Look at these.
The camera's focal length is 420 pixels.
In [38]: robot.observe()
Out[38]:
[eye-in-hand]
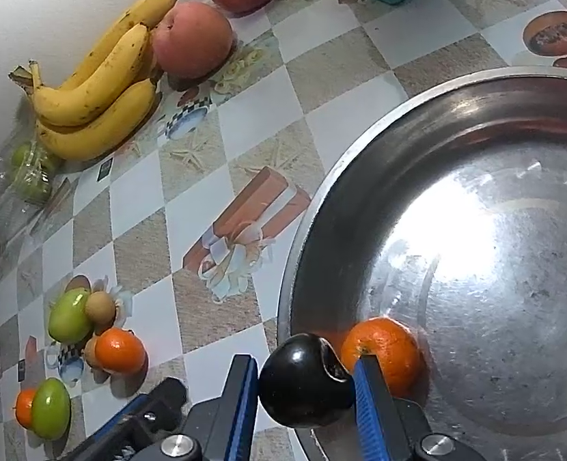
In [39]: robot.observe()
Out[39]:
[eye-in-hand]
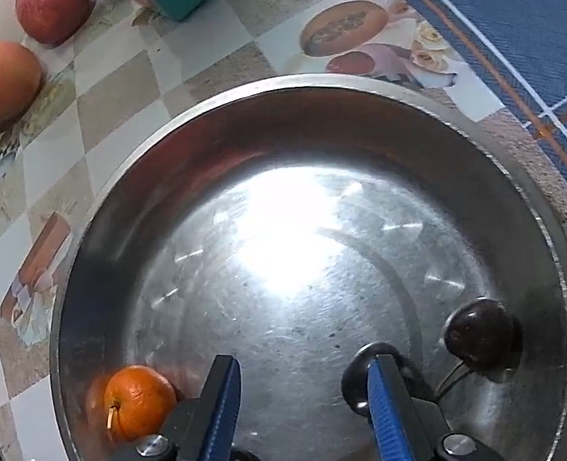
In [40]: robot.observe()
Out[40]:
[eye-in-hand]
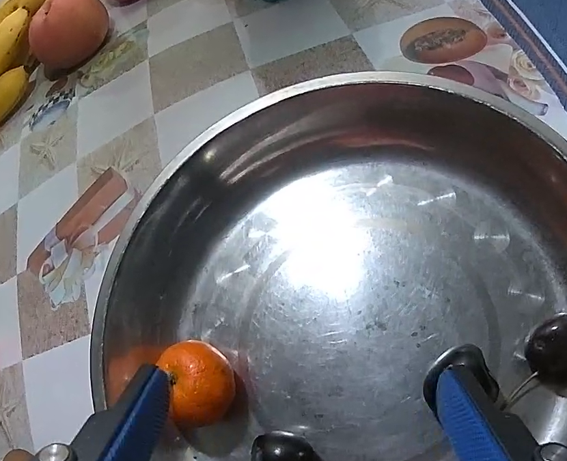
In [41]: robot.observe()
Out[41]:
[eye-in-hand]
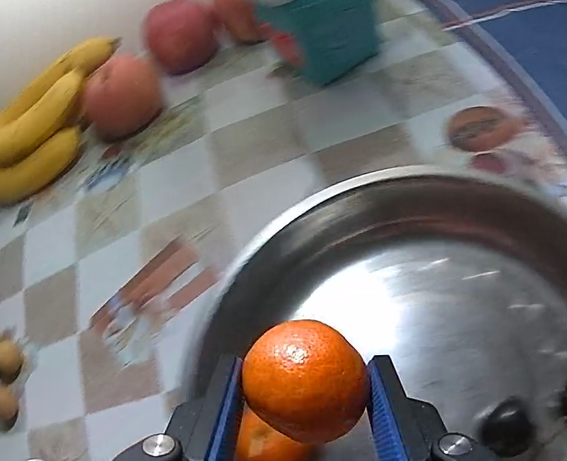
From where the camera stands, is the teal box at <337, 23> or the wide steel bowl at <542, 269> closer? the wide steel bowl
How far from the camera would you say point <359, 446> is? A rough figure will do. 188 mm
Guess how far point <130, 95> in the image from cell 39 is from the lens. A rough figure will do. 266 mm
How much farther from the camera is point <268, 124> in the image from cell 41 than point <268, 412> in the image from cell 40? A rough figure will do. 140 mm
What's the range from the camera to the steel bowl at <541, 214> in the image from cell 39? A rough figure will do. 128 mm
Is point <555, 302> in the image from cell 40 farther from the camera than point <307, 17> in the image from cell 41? no
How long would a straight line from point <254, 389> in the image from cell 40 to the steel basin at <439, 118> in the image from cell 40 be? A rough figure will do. 150 mm
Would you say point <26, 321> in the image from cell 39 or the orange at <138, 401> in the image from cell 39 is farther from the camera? point <26, 321> in the image from cell 39
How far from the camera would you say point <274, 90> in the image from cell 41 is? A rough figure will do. 335 mm
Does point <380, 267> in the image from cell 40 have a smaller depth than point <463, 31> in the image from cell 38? yes
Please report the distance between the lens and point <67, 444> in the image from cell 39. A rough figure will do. 170 mm
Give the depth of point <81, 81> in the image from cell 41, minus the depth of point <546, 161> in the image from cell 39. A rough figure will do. 192 mm
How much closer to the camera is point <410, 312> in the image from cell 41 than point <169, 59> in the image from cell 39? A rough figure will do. 51 mm
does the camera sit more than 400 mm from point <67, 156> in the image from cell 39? no
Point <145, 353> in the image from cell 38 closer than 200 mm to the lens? no
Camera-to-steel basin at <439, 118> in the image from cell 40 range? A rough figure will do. 177 mm
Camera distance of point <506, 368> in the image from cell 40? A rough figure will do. 151 mm
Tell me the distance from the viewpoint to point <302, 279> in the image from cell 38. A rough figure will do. 209 mm
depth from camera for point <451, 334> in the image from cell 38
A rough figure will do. 189 mm
